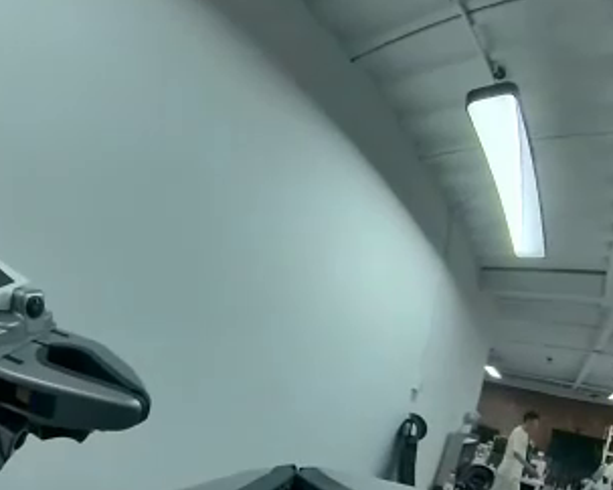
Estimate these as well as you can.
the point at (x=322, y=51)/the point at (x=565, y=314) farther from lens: the point at (x=565, y=314)
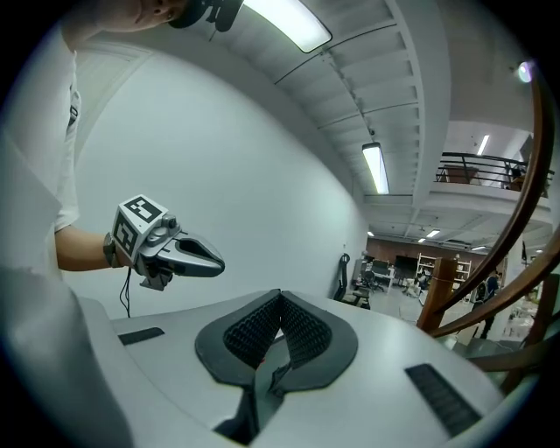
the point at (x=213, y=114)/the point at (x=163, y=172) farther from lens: the point at (x=213, y=114)
